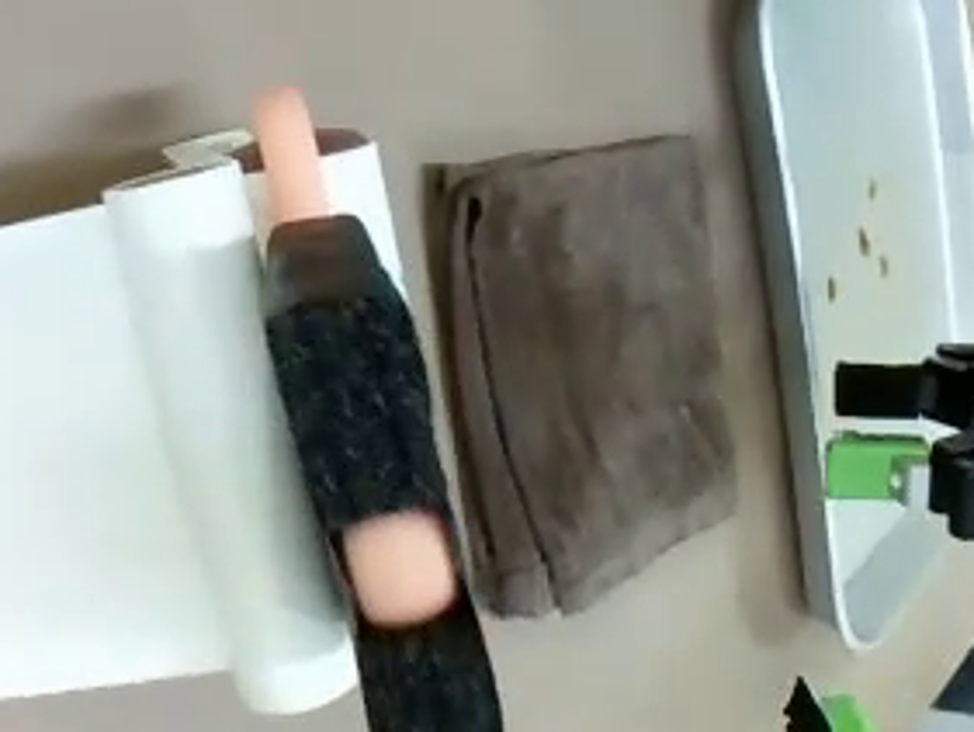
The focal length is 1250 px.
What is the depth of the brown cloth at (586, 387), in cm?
46.3
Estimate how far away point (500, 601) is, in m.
0.431
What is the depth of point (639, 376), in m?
0.483
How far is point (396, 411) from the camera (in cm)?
17.3
